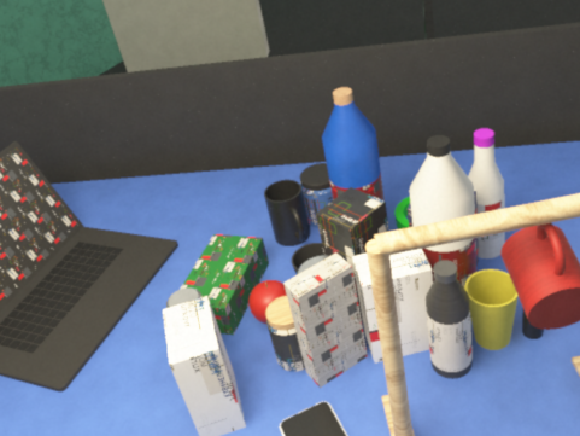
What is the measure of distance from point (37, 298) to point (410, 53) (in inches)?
33.71

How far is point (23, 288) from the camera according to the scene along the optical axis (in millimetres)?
1279

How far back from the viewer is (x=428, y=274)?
912 mm

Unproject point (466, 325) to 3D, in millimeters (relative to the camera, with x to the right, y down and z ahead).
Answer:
(236, 143, 899)

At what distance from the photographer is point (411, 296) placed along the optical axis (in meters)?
0.932

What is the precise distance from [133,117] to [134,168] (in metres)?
0.142

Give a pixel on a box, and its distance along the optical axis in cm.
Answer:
(229,277), 111.8 cm

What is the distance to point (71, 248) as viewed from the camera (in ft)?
4.431

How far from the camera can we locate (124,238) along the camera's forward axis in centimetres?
134.4

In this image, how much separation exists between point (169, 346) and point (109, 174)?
83.8cm

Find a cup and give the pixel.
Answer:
(492,318)

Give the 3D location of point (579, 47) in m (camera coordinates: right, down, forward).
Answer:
(0.569, -0.334, 1.274)

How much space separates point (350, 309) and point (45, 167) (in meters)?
0.999

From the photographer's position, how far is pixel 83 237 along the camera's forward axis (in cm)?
137.3

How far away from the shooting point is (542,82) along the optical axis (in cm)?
133.0

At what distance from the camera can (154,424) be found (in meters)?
0.993
